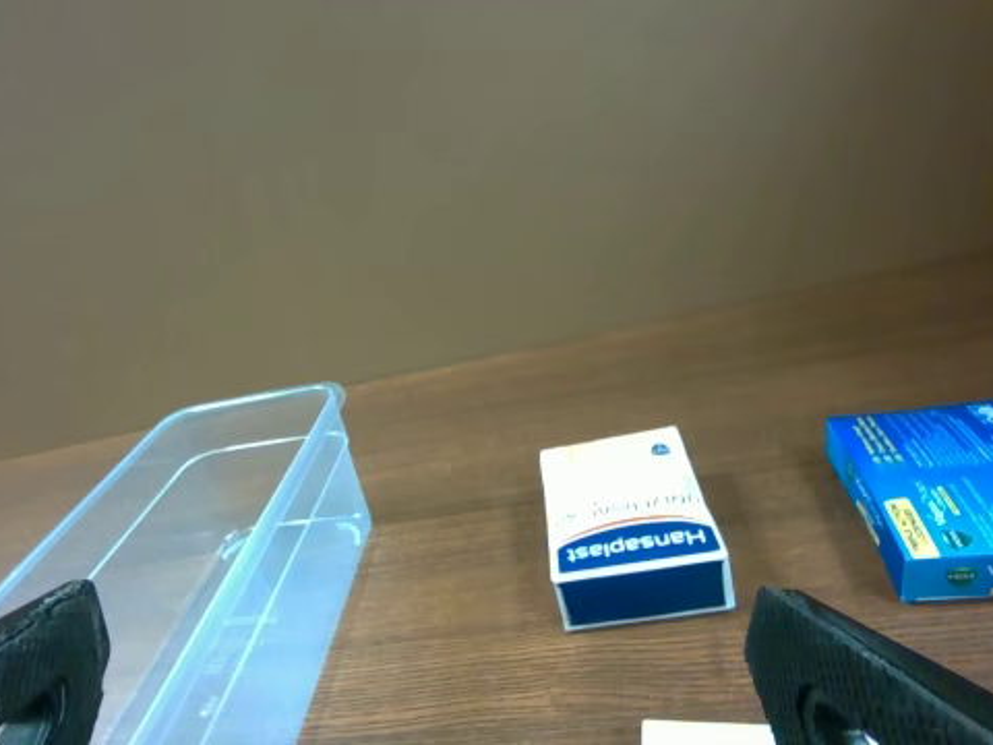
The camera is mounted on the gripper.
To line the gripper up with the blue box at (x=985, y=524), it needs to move 9 inches right.
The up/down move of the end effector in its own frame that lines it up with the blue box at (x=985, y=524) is 4 inches down.
